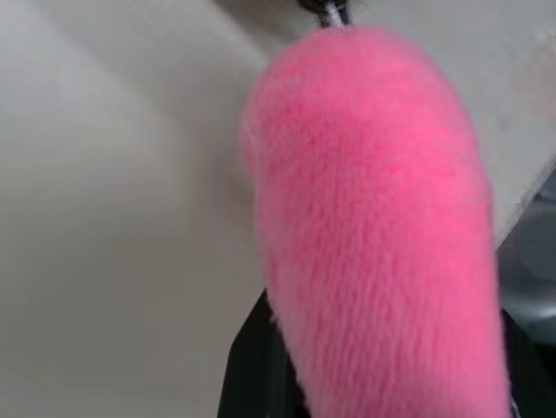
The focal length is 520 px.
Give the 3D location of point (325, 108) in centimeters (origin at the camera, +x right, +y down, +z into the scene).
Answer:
(0.6, -1.3, 6.4)

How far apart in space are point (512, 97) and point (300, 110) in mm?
93

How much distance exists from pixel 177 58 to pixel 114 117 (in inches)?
0.75

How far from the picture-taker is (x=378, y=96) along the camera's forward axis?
6.4 centimetres

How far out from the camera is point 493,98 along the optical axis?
133 mm

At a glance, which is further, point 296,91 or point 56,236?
point 56,236

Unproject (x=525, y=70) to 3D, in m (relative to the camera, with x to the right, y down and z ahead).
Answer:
(0.068, -0.038, 0.136)

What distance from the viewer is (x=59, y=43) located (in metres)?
0.11

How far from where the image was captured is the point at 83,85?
109mm

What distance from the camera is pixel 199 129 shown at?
4.45 inches

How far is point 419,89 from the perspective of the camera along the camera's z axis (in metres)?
0.07

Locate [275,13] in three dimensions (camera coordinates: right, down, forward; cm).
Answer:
(-0.1, -4.6, 11.9)

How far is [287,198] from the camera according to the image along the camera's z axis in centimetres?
6.2

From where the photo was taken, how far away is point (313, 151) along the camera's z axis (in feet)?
0.20

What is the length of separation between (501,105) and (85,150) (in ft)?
0.34

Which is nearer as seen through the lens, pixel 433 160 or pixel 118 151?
pixel 433 160

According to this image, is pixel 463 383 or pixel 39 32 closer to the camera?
pixel 463 383

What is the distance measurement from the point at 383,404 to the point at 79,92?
3.48 inches

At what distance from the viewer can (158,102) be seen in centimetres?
11.2

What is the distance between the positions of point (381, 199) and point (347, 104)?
0.01 meters

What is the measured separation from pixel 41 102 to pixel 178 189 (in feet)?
0.11
